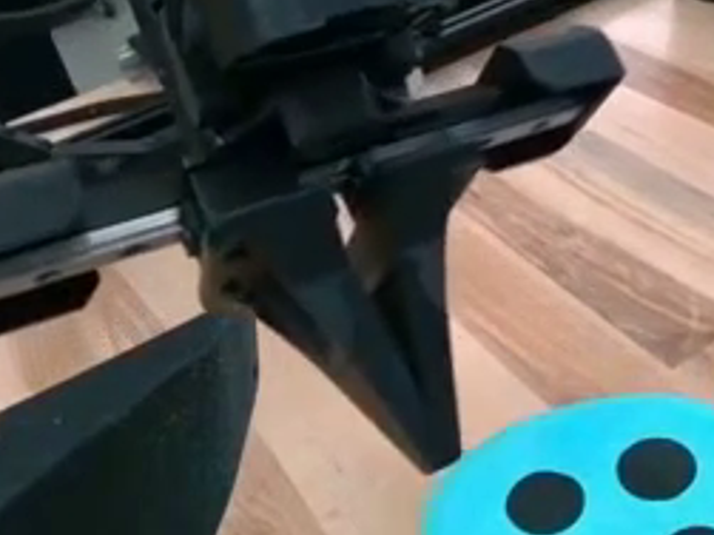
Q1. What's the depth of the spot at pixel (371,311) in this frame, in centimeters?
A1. 23.1cm

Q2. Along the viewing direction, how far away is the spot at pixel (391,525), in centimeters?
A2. 31.0cm

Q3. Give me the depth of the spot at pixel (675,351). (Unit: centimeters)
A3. 33.4cm

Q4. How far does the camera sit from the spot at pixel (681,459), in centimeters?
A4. 19.8cm

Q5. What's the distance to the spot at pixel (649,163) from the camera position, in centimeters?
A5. 43.4cm

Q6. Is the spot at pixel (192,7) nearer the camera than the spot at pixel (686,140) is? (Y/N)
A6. Y

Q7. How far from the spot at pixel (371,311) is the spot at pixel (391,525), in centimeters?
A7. 10.8cm

